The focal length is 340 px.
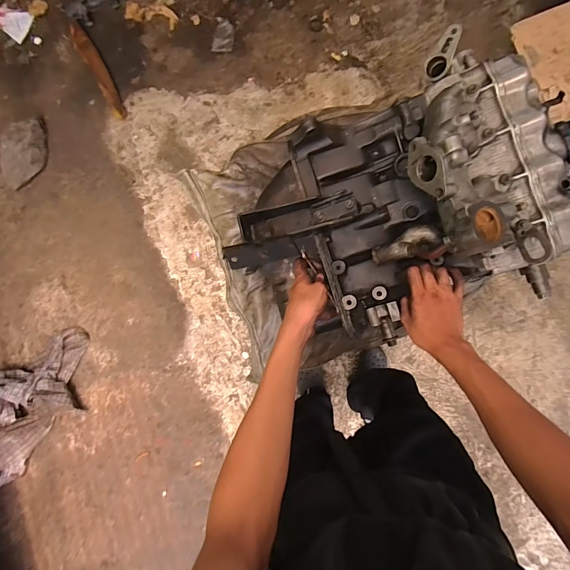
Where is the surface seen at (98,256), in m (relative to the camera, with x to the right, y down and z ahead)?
(-0.673, -0.102, 1.239)

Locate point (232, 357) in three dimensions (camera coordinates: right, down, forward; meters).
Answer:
(-0.196, 0.269, 1.275)

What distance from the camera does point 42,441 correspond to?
3.920 ft

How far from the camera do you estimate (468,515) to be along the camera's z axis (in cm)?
38.5

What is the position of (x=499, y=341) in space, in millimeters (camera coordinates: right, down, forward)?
(791, 208, 1266)

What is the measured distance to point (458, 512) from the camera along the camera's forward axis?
376mm

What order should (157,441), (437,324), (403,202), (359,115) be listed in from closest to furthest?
(437,324) < (403,202) < (359,115) < (157,441)

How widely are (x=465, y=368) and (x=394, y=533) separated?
0.231m

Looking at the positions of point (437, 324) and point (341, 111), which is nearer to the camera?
point (437, 324)

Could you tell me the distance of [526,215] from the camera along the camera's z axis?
0.503 metres

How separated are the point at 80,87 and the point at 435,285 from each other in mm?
1490

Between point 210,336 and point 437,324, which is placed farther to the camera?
point 210,336

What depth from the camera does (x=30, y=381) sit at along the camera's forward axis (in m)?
1.139

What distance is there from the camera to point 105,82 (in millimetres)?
1272

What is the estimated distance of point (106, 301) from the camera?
1252 mm

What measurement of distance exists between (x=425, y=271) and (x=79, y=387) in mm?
1220

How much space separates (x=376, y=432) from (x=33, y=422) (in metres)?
1.191

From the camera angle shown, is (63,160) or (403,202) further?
(63,160)

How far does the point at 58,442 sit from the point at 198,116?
1287 millimetres

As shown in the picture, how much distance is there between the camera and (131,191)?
1.279 metres

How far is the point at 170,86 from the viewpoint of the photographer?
1314 mm

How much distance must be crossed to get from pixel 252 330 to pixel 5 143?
45.71 inches

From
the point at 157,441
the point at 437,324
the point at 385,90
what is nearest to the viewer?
the point at 437,324
